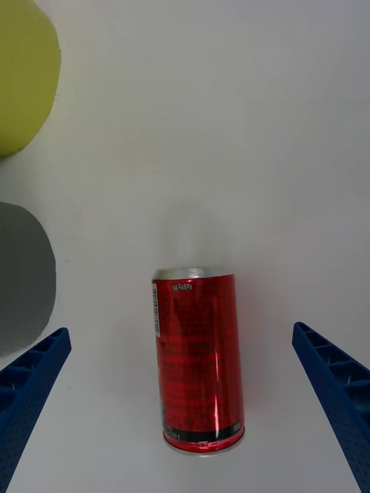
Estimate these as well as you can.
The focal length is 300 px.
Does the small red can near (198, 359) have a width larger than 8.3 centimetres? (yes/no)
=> no
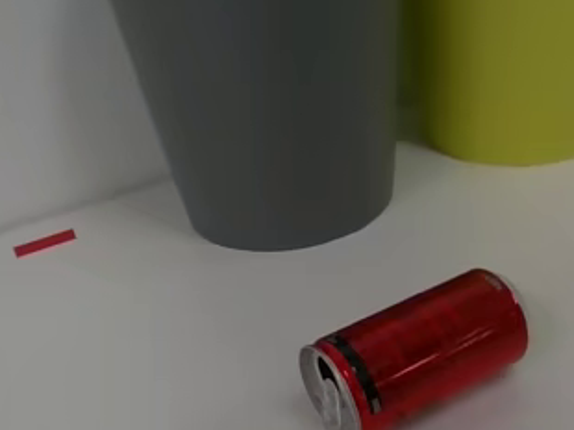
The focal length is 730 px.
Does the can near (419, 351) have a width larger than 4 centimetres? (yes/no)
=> yes
